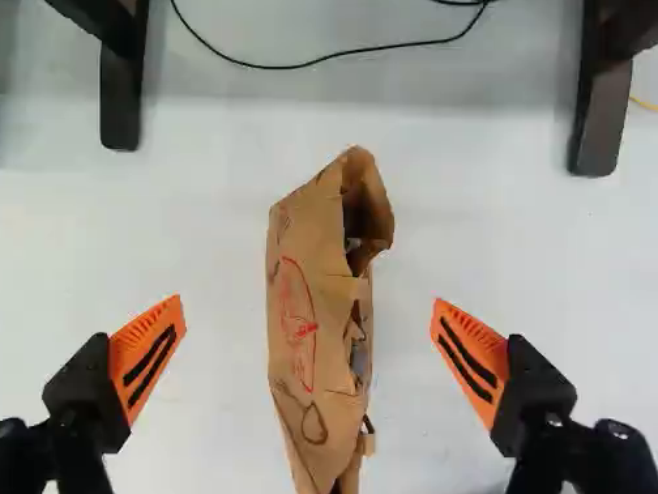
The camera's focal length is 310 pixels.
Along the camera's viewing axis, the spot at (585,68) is 561 millimetres out.
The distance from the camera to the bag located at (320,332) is 331 millimetres.
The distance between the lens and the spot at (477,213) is 590 millimetres.
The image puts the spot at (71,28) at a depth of 594 millimetres.
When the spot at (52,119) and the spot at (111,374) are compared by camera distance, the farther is the spot at (52,119).
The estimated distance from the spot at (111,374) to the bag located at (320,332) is 232 millimetres.
